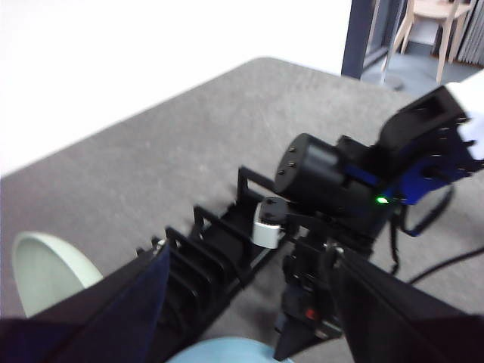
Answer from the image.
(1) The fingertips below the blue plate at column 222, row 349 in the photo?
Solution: No.
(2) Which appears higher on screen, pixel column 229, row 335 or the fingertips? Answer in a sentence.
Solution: In the camera image, the fingertips appear higher than pixel column 229, row 335.
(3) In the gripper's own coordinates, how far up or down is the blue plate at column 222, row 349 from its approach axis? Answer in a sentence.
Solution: Shift 10 inches down to line up.
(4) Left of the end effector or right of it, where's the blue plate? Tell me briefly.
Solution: Left.
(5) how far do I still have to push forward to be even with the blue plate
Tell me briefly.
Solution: 8 inches ahead.
